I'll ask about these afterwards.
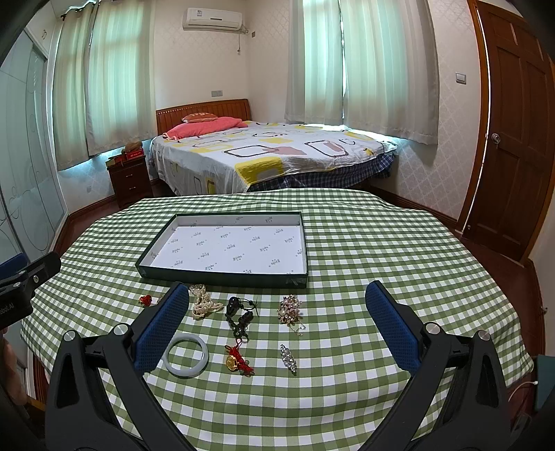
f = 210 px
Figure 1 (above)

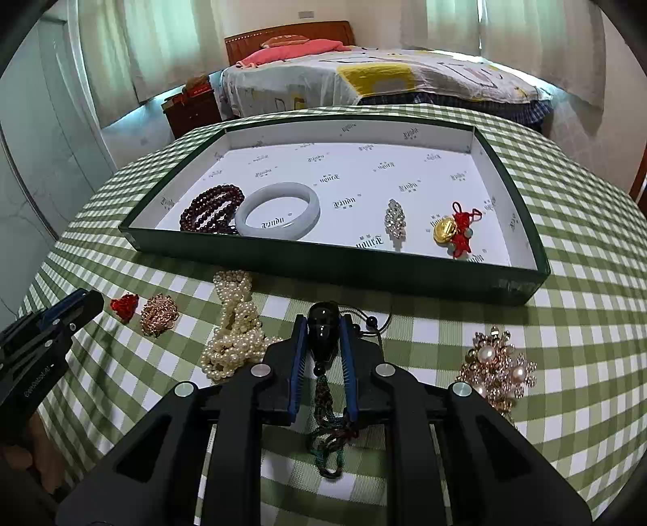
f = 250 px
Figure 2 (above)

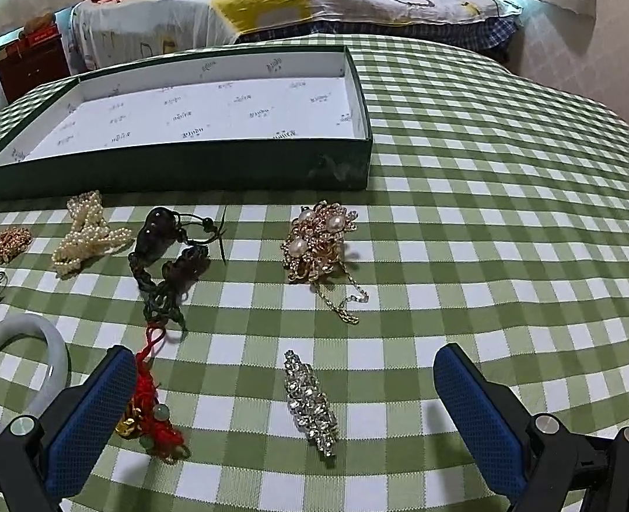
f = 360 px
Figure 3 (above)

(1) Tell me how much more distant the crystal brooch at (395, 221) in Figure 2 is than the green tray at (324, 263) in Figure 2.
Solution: 0.03 m
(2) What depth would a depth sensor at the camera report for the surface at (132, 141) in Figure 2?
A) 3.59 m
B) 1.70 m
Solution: B
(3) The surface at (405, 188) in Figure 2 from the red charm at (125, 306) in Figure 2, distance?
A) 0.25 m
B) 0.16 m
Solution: A
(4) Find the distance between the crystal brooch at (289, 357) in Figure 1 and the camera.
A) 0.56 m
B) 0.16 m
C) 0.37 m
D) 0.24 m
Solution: D
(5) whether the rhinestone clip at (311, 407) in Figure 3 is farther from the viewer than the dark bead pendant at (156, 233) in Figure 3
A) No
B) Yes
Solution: A
